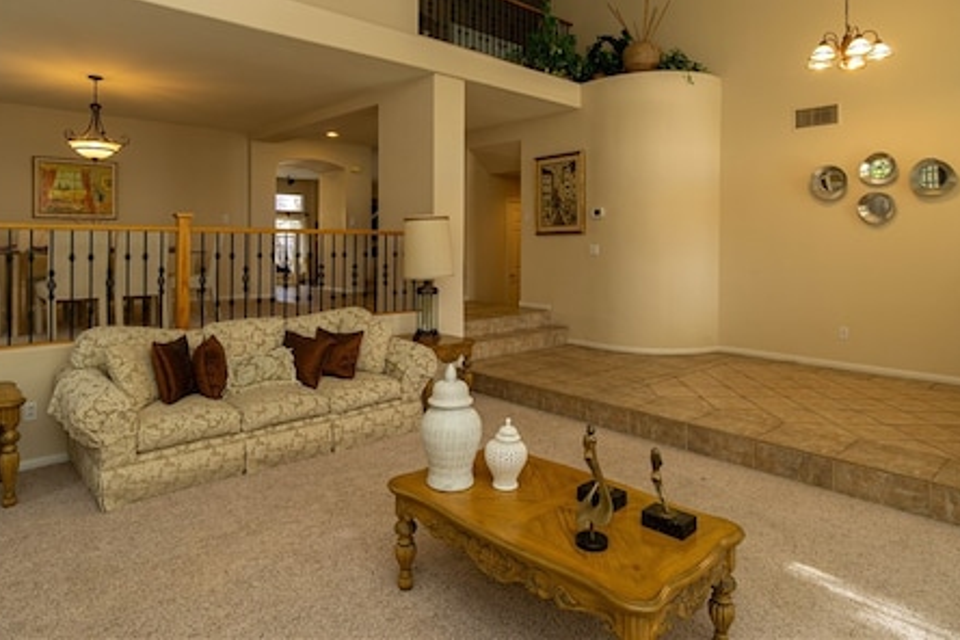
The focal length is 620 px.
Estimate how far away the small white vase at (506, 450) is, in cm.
242.4
